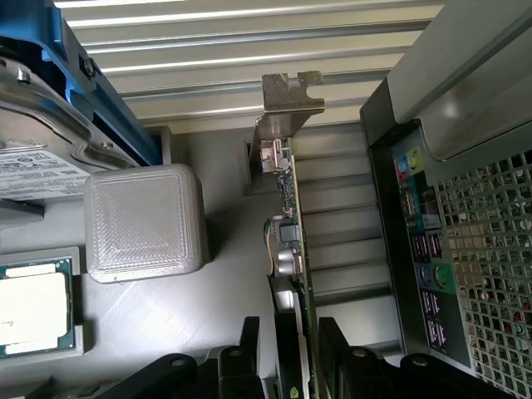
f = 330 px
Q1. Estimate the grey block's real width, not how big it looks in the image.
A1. About 2.9 centimetres.

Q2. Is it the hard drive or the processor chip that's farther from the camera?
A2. The processor chip.

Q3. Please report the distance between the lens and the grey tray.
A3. About 21.6 centimetres.

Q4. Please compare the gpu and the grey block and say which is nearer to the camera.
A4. The grey block.

